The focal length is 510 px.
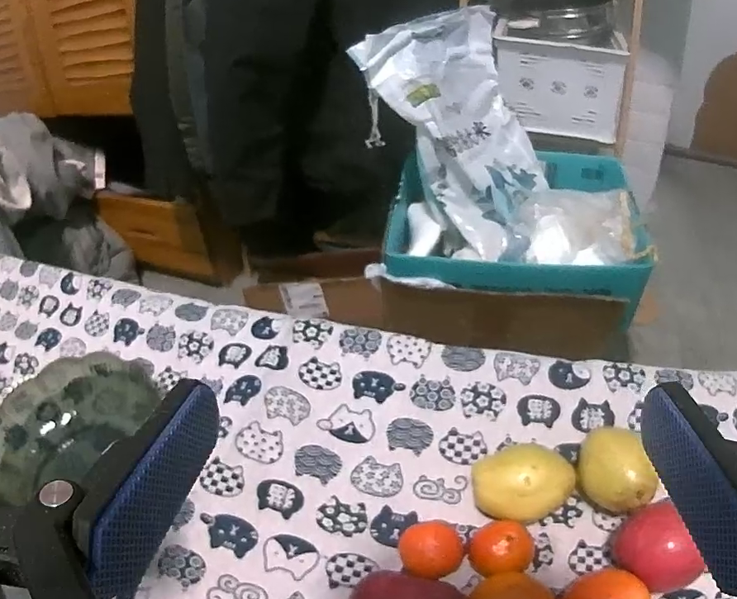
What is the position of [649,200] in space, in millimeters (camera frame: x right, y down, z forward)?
(796, -272, 1277)

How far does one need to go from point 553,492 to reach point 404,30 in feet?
1.814

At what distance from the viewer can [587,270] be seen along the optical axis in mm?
587

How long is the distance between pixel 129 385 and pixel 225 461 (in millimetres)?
173

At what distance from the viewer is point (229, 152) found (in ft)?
2.322

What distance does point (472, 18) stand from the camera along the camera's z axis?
0.624 meters

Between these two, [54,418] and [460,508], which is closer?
[460,508]

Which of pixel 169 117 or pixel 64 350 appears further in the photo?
pixel 169 117

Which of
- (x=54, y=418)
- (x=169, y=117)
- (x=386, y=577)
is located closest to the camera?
(x=386, y=577)

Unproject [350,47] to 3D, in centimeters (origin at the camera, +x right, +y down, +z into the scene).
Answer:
(-3.1, -34.4, 64.2)

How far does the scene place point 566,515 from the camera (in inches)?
14.52

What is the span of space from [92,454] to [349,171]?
547 mm

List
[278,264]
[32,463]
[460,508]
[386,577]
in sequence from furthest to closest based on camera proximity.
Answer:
[278,264]
[32,463]
[460,508]
[386,577]

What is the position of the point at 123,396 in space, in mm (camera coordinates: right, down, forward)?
(-264, 108, 499)

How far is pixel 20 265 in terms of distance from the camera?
2.063ft

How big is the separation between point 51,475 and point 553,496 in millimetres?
465

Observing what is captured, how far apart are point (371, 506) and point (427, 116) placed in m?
0.462

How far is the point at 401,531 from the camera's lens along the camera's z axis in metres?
0.377

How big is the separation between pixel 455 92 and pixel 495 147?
0.103m

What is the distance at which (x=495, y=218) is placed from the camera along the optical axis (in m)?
0.676

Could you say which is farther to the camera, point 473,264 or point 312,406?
point 473,264

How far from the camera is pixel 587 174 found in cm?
75.9

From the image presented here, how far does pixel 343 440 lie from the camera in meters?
0.436
